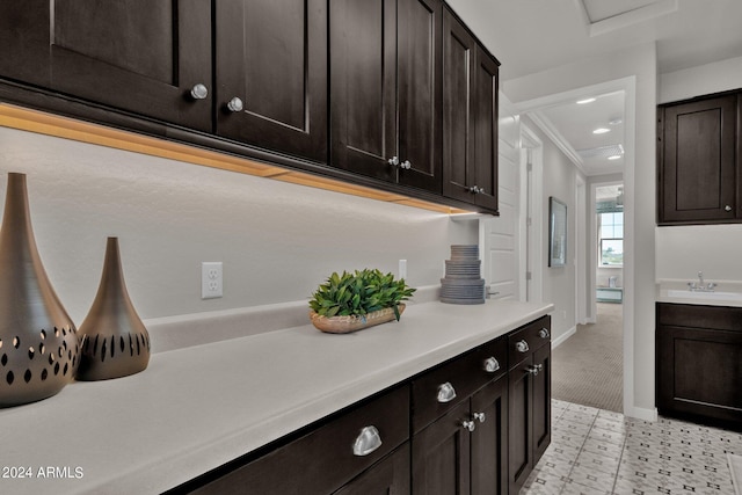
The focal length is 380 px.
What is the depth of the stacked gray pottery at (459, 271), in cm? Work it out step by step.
Opposite edges: (462, 244), (462, 304)
Physical span ≈ 32.8 cm
Span in pixels = 304 - 244 = 60 px
Depth = focal length * physical span / span in pixels = 380 * 32.8 / 60 = 207.7 cm
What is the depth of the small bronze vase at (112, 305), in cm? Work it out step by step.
Opposite edges: (116, 236), (107, 380)
Physical span ≈ 30.3 cm
Span in pixels = sqrt((116 - 107)^2 + (380 - 236)^2) = 144 px
Depth = focal length * physical span / span in pixels = 380 * 30.3 / 144 = 80.0 cm
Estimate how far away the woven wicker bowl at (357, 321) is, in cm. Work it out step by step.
Opposite edges: (309, 316), (405, 309)
Physical span ≈ 32.2 cm
Span in pixels = sqrt((405 - 309)^2 + (316 - 309)^2) = 96 px
Depth = focal length * physical span / span in pixels = 380 * 32.2 / 96 = 127.5 cm
